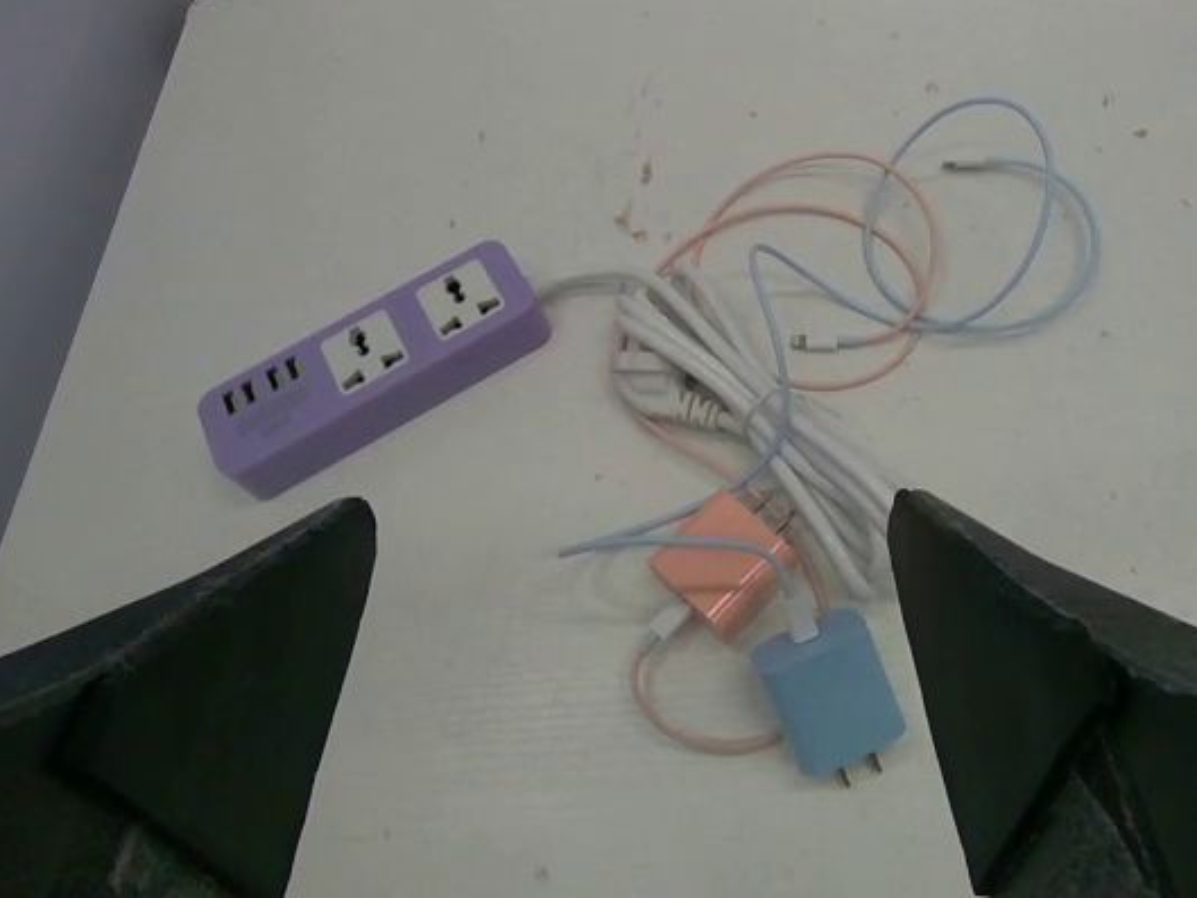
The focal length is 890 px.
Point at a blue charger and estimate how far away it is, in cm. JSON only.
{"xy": [827, 684], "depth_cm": 30.4}
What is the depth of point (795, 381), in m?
0.40
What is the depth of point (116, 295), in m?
0.47
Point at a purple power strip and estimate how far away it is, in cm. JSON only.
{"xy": [419, 344], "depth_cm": 39.9}
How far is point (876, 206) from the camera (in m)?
0.44
